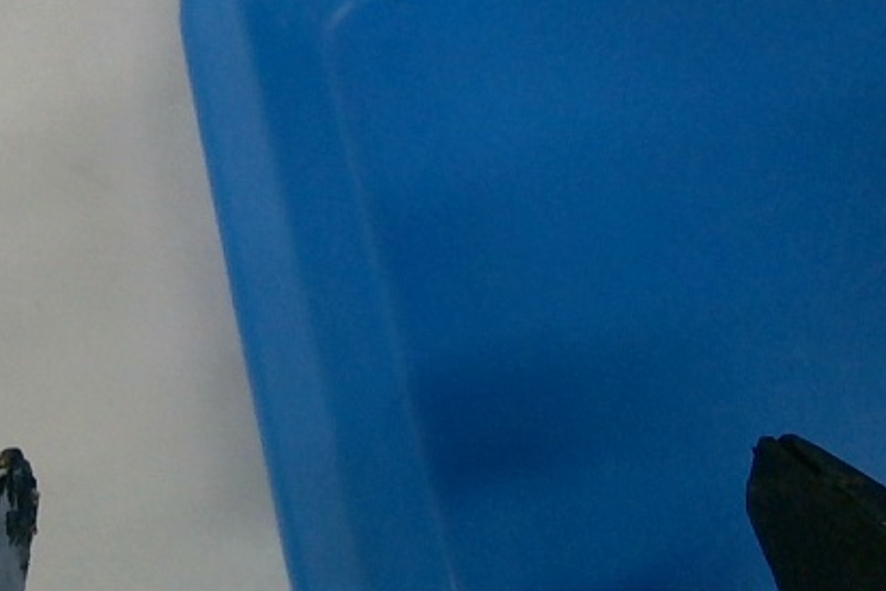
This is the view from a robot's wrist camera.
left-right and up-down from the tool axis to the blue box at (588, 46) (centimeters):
right by 5, up by 2
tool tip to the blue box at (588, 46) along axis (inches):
4
